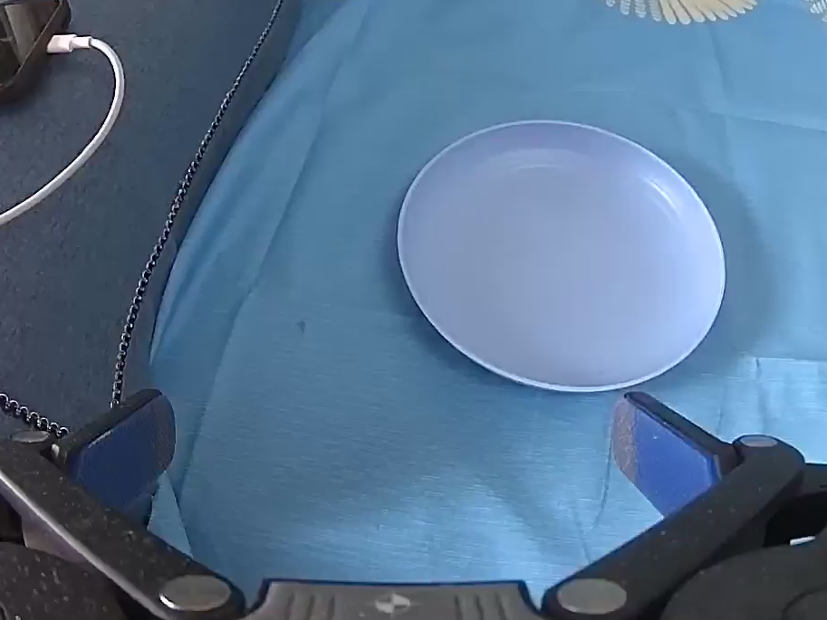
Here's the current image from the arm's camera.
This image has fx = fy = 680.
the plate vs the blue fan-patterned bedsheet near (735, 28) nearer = the plate
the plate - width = 19.4 centimetres
